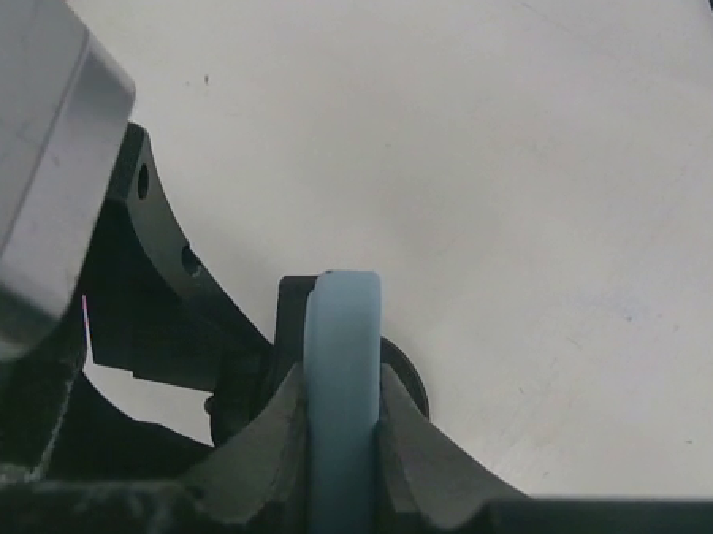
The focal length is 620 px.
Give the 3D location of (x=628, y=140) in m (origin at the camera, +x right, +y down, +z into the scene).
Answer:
(0.175, -0.082, 0.405)

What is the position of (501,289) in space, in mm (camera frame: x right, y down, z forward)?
(89, 14, 383)

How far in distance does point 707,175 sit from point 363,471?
379 millimetres

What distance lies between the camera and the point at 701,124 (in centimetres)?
40.6

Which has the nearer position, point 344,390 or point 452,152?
point 344,390

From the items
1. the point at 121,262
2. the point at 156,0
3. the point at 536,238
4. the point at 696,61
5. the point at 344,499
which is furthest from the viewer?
the point at 156,0

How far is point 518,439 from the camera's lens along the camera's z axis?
0.358 m

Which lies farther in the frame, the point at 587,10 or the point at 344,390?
the point at 587,10

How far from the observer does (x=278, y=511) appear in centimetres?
6.6

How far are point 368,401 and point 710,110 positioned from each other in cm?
39.8

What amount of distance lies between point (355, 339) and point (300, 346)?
0.217 feet

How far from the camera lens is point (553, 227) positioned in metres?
0.392

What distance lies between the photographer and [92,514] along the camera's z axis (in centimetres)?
3.3

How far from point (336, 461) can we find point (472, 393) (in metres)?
0.277

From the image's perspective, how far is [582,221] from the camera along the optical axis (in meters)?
0.392

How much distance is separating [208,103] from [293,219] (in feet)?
0.342

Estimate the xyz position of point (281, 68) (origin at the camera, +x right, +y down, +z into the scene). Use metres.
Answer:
(-0.052, -0.136, 0.432)

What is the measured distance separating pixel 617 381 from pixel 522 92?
0.196 metres

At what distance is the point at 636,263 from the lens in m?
0.383

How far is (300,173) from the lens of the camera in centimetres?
41.0

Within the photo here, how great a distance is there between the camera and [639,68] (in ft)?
1.373

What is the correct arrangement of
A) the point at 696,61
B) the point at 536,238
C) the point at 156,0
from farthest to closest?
the point at 156,0 > the point at 696,61 > the point at 536,238

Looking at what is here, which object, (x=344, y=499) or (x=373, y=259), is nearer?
(x=344, y=499)
